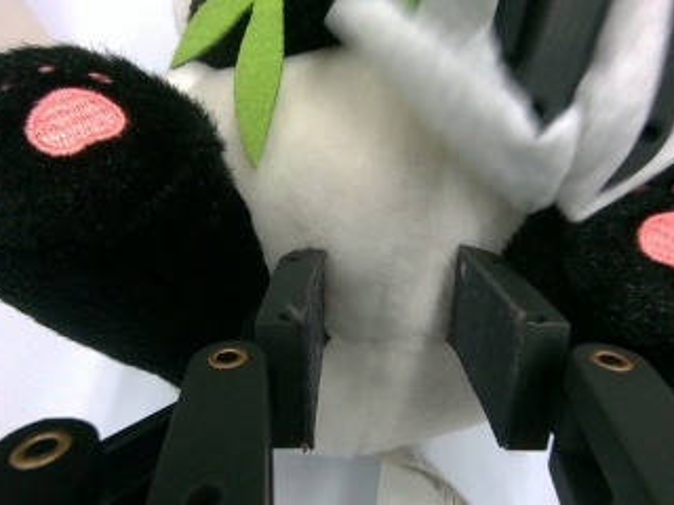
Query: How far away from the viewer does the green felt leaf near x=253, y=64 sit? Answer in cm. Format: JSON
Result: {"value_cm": 9.5}
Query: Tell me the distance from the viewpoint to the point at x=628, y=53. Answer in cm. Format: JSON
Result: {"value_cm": 6.6}
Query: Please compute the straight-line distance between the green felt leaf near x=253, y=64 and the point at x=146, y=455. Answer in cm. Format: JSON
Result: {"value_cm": 7.5}
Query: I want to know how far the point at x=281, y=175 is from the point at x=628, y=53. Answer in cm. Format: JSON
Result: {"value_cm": 6.8}
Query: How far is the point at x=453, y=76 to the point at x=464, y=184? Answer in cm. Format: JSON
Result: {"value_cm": 2.6}
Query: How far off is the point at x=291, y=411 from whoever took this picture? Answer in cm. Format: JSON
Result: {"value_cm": 7.2}
